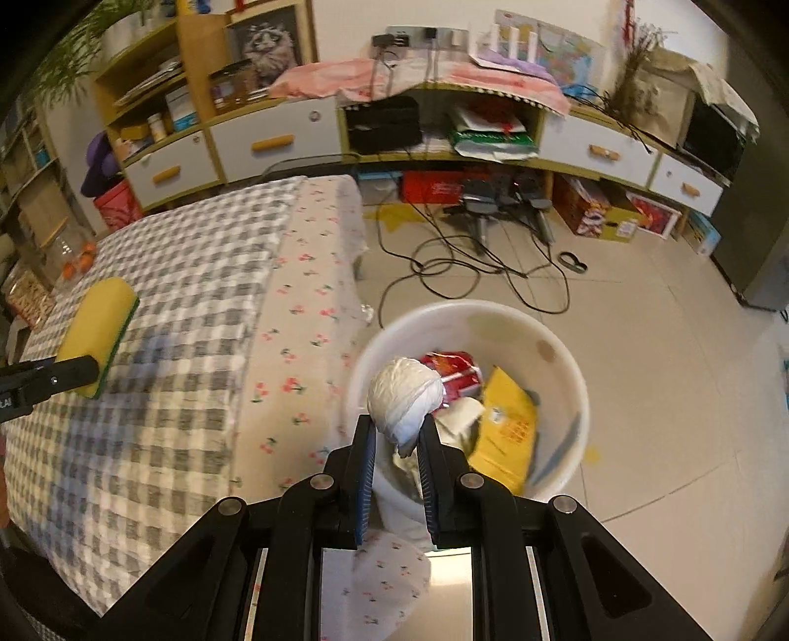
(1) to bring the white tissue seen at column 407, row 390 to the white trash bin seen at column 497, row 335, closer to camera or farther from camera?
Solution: Farther.
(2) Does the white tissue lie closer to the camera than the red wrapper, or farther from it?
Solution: Closer.
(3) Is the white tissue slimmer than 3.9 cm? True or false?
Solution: True.
